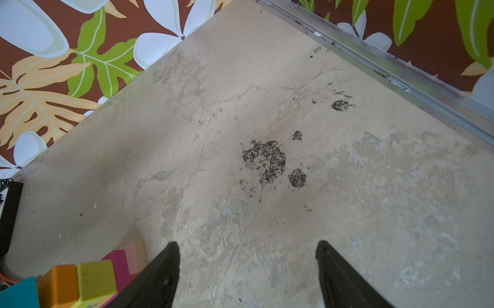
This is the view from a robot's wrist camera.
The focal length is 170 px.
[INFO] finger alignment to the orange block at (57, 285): Left by 5.5 inches and down by 2.1 inches.
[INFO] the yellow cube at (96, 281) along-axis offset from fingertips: 1.0 inches.
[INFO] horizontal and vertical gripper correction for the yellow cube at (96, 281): Left by 5.0 inches and down by 2.9 inches.
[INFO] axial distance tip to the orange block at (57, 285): 0.6 inches.
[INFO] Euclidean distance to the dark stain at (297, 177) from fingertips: 4.4 inches.
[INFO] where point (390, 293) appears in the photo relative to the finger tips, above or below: Below.
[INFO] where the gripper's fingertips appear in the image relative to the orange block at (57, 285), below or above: Above.
